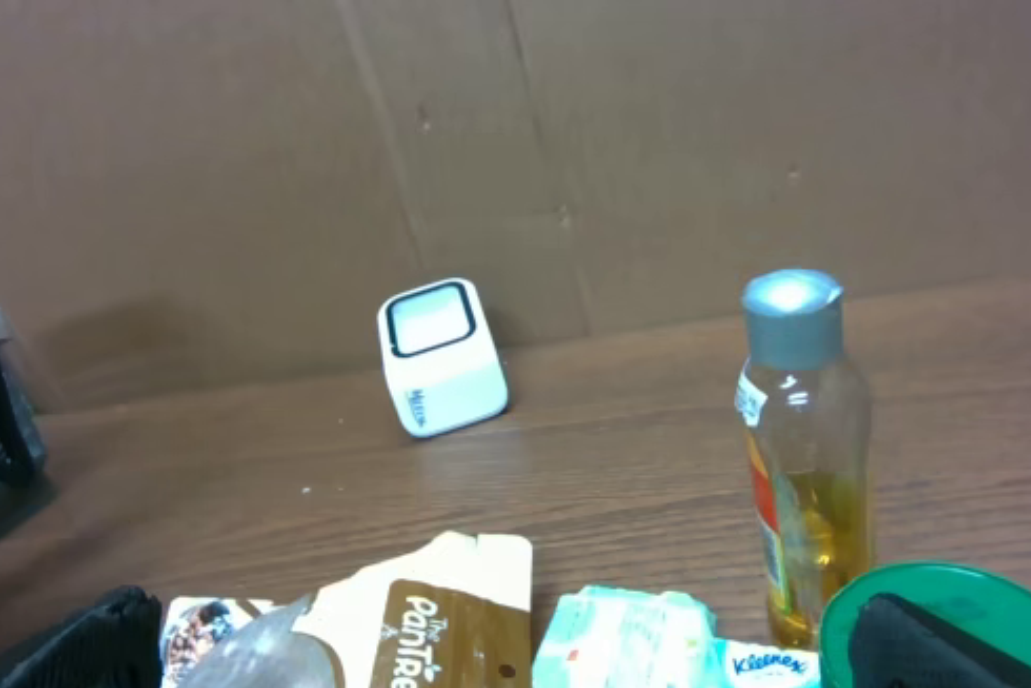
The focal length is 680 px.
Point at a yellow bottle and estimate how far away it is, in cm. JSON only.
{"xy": [800, 400], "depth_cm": 22.9}
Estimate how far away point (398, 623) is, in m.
0.287
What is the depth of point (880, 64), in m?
0.489
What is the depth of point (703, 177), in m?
0.557
